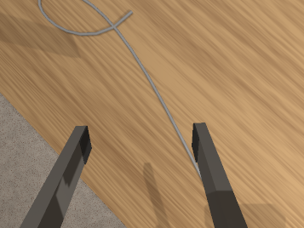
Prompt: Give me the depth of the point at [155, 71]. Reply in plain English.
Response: The camera is separated from the point at [155, 71] by 10.7in.

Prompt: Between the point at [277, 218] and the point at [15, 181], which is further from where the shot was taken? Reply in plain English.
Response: Between the point at [277, 218] and the point at [15, 181], the one that lies farther from the camera is the point at [15, 181].

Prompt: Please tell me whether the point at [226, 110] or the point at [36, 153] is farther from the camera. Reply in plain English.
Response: Between the point at [36, 153] and the point at [226, 110], the one that lies farther from the camera is the point at [36, 153].

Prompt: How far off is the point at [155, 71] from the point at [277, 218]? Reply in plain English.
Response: The real-world distance between the point at [277, 218] and the point at [155, 71] is approximately 8.8in.

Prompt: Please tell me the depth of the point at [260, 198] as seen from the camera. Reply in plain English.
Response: Relative to the camera, the point at [260, 198] sits at a depth of 10.5in.

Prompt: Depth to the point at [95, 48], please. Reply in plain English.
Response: Measured from the camera, the point at [95, 48] is 11.2in away.

